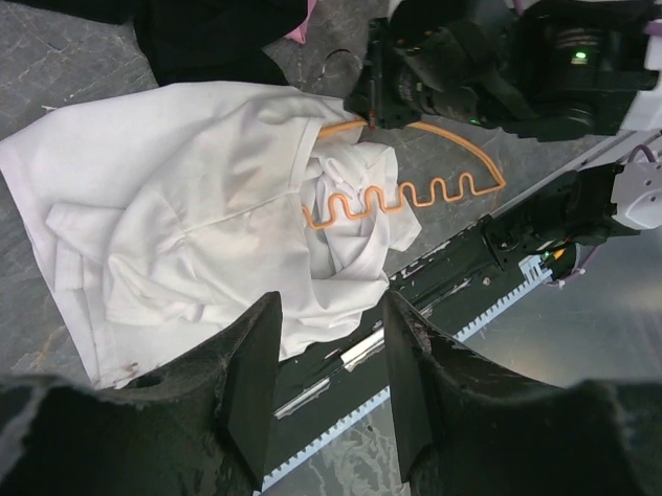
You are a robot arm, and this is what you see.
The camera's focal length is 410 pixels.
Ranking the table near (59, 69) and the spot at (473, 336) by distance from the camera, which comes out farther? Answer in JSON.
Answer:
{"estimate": "spot at (473, 336)"}
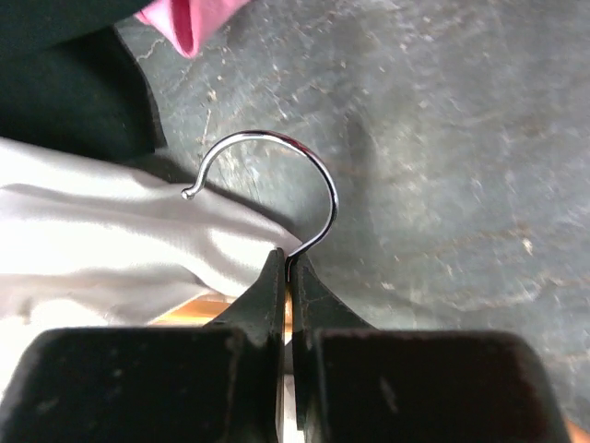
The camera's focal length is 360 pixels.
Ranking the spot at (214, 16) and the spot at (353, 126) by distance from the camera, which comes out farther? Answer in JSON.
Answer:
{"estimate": "spot at (353, 126)"}
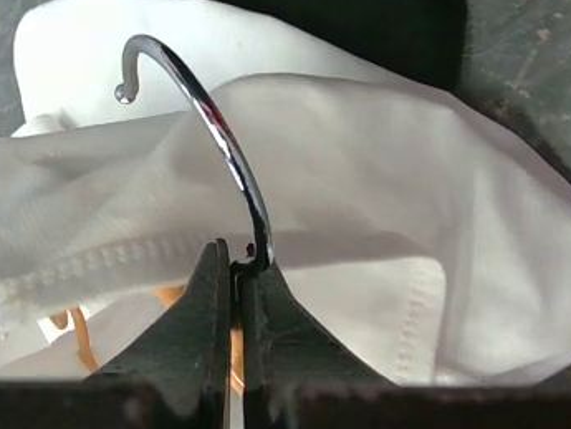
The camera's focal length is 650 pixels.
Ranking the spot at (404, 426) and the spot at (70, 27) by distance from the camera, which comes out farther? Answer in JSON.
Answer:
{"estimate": "spot at (70, 27)"}
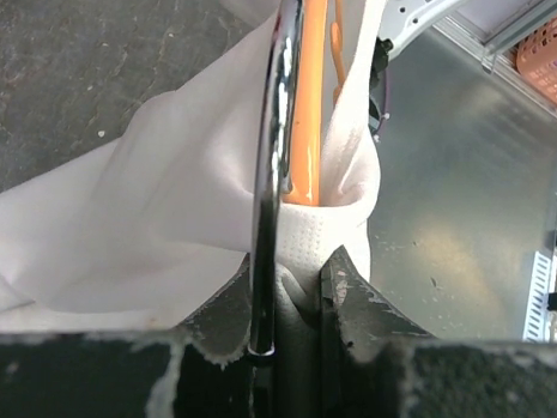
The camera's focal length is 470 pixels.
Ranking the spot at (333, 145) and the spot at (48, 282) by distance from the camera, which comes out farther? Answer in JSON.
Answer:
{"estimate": "spot at (48, 282)"}
